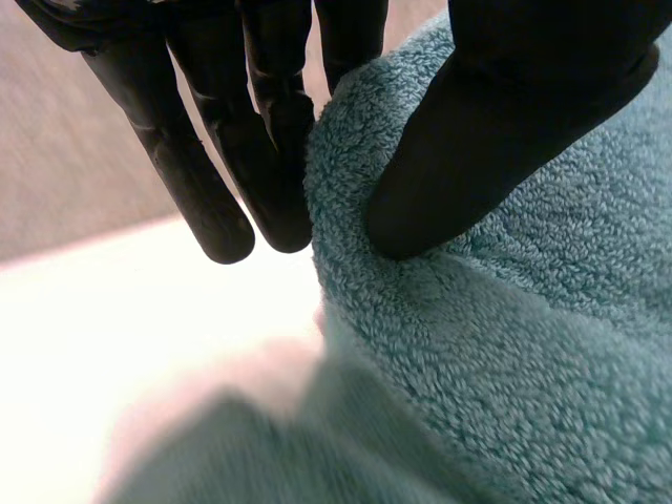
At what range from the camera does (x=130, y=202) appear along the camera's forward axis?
562 millimetres

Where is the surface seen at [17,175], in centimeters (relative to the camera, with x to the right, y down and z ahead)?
(-38.2, -9.5, 48.7)

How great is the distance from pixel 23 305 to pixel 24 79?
270 mm

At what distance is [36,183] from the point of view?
1.637 feet

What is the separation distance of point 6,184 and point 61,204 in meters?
0.06

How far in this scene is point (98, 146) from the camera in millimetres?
524

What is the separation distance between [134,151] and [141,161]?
0.56 inches

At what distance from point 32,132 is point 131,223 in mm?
152

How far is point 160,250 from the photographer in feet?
1.62

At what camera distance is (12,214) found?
0.49 m

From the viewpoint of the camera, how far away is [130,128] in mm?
540

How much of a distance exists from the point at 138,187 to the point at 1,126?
15.6 centimetres

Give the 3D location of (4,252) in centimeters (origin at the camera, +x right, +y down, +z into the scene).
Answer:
(-40.6, -0.4, 49.9)

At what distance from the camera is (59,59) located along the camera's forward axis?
48.1 cm

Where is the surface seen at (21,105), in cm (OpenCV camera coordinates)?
(-36.6, -17.4, 47.4)

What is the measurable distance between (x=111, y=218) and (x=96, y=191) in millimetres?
40

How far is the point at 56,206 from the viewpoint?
1.694 ft

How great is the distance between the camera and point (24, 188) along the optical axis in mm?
495
